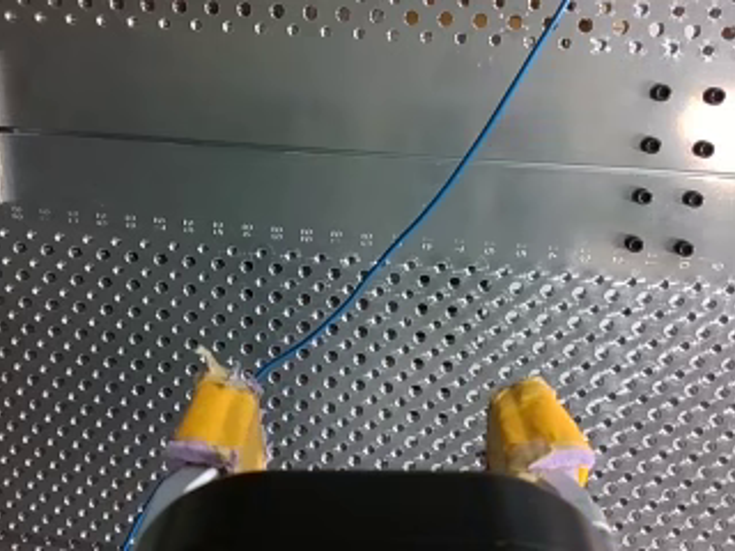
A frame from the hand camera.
| estimated depth of the perforated metal table at (681, 379) (meters) | 0.455 |
| foreground pick, the spot at pixel (136, 453) vs the spot at pixel (644, 187) | spot at pixel (644, 187) |
| the spot at pixel (79, 274) to the perforated metal table at (681, 379) dist (meters) | 0.412 |
